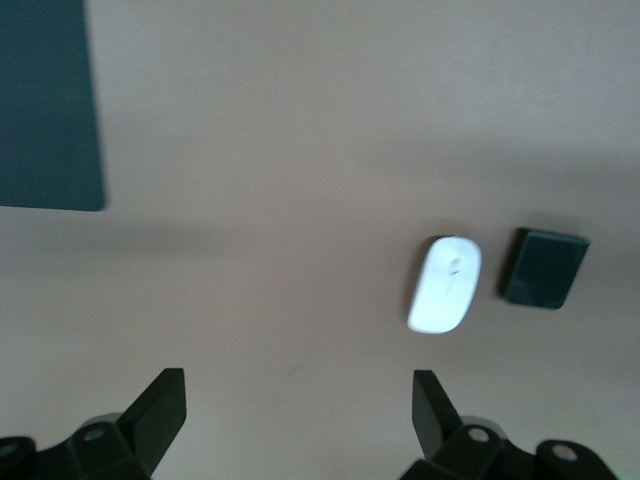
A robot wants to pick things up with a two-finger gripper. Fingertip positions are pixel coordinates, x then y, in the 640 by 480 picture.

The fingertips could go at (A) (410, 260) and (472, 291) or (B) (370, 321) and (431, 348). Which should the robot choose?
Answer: A

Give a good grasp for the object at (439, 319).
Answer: [[415, 244], [483, 265]]

